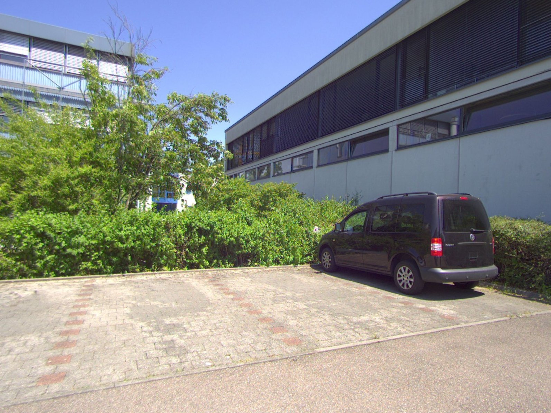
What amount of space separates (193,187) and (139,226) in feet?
11.7

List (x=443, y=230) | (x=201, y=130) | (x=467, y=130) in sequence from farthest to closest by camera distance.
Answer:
(x=201, y=130), (x=467, y=130), (x=443, y=230)

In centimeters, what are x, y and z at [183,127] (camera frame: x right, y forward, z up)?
(-317, 1164, 261)

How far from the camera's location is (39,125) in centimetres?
803

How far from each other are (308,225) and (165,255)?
13.6ft

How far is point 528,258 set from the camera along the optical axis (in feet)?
22.4

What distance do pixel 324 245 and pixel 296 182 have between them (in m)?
11.6

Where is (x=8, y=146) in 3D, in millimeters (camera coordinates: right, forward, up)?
(-6080, 7627, 1322)

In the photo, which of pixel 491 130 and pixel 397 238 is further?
pixel 491 130

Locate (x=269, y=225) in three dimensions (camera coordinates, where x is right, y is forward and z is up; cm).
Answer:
(-17, 935, -52)

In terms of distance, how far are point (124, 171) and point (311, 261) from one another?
6330 millimetres

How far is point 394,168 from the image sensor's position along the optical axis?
13234 millimetres

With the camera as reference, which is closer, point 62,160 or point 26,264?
point 26,264

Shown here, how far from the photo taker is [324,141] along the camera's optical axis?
17783 mm

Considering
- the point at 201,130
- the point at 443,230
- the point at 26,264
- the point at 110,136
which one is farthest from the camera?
the point at 201,130

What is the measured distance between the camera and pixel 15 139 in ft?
27.0

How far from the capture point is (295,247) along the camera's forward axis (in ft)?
31.9

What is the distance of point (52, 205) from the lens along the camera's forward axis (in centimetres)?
771

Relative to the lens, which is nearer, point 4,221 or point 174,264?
point 4,221

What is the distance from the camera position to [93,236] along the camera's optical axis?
741 centimetres

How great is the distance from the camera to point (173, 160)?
12.1 meters

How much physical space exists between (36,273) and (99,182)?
2.75 meters

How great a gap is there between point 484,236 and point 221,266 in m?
5.85
